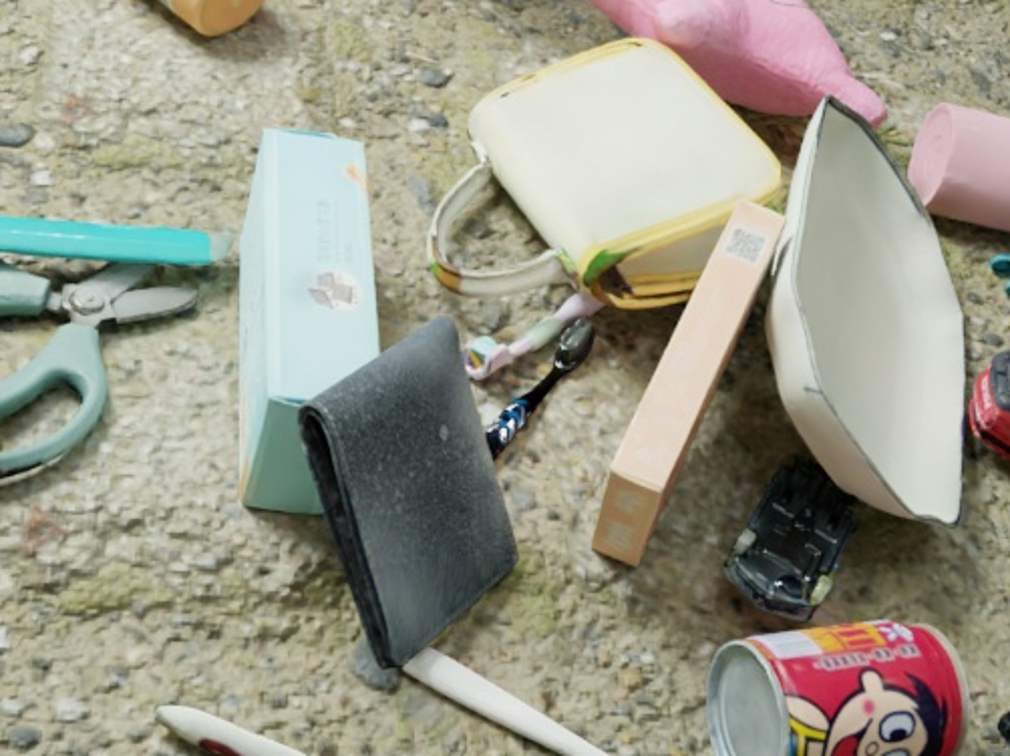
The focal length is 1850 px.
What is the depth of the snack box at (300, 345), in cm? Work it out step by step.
Endpoints: (307, 130), (310, 514)
Physical size ≈ 17.5 cm
Size in pixels = √((310 − 307)² + (514 − 130)²) = 384 px
Distance = focal length × physical size / size in pixels = 1850 × 17.5 / 384 = 84.3 cm
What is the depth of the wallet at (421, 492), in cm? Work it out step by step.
Endpoints: (367, 362), (441, 635)
Physical size ≈ 11.8 cm
Size in pixels = √((441 − 367)² + (635 − 362)²) = 283 px
Distance = focal length × physical size / size in pixels = 1850 × 11.8 / 283 = 77.1 cm
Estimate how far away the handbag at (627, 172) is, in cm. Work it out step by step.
Endpoints: (448, 192), (782, 190)
Physical size ≈ 17.3 cm
Size in pixels = √((782 − 448)² + (192 − 190)²) = 334 px
Distance = focal length × physical size / size in pixels = 1850 × 17.3 / 334 = 95.8 cm
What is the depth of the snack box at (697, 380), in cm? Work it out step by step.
Endpoints: (759, 205), (605, 557)
Physical size ≈ 17.6 cm
Size in pixels = √((759 − 605)² + (557 − 205)²) = 384 px
Distance = focal length × physical size / size in pixels = 1850 × 17.6 / 384 = 84.8 cm
